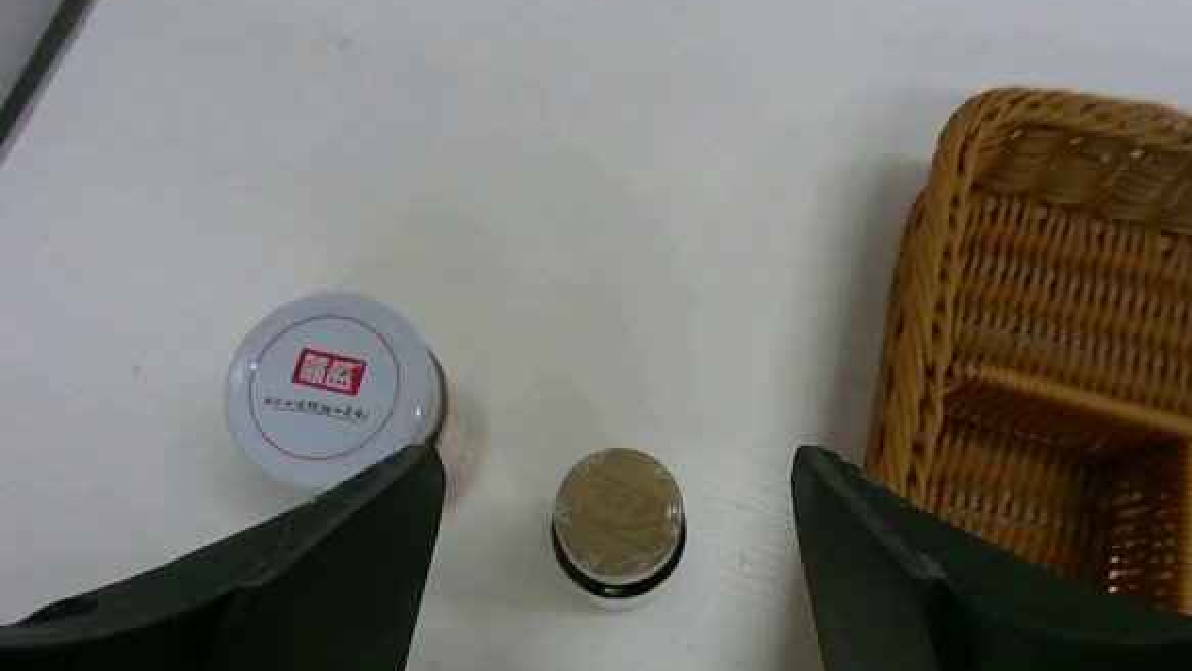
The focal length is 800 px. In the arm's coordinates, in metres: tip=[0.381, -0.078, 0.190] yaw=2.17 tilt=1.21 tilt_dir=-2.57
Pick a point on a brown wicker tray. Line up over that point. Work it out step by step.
Brown wicker tray: pixel (1156, 336)
Spot straight below the gripper: (610, 491)
Offset right in the picture: about 0.237 m
Offset up in the picture: about 0.092 m
Picture right, in the arm's axes = (cos(yaw), sin(yaw)) = (cos(2.17), sin(2.17)) = (-0.564, 0.826)
Picture up, in the arm's axes = (-sin(yaw), cos(yaw)) = (-0.826, -0.564)
Move = offset right * picture right + offset up * picture up = 0.237 * (-0.564, 0.826) + 0.092 * (-0.826, -0.564) = (-0.210, 0.144) m
New position = tip + move = (0.381, -0.078) + (-0.210, 0.144) = (0.171, 0.066) m
Length of the move = sqrt((-0.210)^2 + 0.144^2) = 0.255 m
Lined up before the move (within 0.02 m)? 0.255 >= 0.02, so no
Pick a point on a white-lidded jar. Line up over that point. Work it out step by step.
White-lidded jar: pixel (338, 385)
Spot straight below the gripper: (610, 491)
Offset right in the picture: about -0.081 m
Offset up in the picture: about 0.042 m
Picture right, in the arm's axes = (cos(yaw), sin(yaw)) = (cos(2.17), sin(2.17)) = (-0.564, 0.826)
Picture up, in the arm's axes = (-sin(yaw), cos(yaw)) = (-0.826, -0.564)
Move = offset right * picture right + offset up * picture up = -0.081 * (-0.564, 0.826) + 0.042 * (-0.826, -0.564) = (0.011, -0.091) m
New position = tip + move = (0.381, -0.078) + (0.011, -0.091) = (0.392, -0.169) m
Length of the move = sqrt(0.011^2 + (-0.091)^2) = 0.092 m
Lined up before the move (within 0.02 m)? 0.092 >= 0.02, so no
